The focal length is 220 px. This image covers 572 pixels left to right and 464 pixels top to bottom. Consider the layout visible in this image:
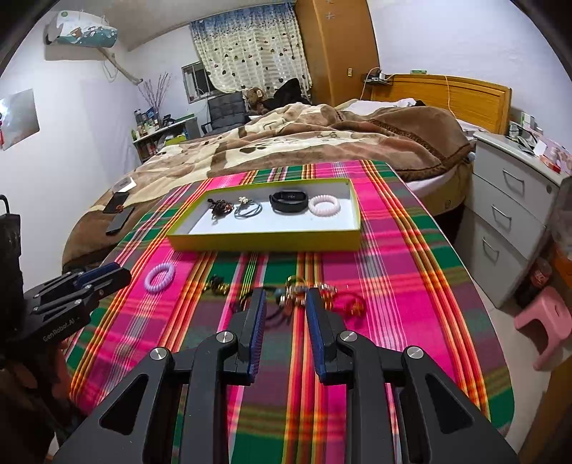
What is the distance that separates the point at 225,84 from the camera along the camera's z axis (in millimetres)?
2089

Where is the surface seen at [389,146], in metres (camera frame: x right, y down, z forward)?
(0.420, -0.374, 0.757)

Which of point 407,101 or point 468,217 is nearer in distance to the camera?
point 468,217

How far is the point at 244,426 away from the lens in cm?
12.3

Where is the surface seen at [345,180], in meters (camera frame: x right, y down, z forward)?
(0.104, -0.100, 0.358)

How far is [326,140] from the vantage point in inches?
36.33

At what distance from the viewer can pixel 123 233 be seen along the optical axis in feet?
1.88

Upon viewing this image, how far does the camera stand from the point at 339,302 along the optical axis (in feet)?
0.67

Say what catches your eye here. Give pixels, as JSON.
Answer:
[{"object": "tangled bracelets", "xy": [329, 299]}, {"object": "bed", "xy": [322, 139]}]

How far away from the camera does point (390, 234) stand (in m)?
0.28

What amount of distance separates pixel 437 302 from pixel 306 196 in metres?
0.25

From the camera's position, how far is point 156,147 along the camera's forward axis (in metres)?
2.18

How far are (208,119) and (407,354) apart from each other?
293.3 cm

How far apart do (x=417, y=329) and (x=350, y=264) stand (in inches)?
4.33

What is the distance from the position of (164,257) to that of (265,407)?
0.27m

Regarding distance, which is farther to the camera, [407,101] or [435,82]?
[407,101]

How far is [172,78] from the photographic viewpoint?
1.96m
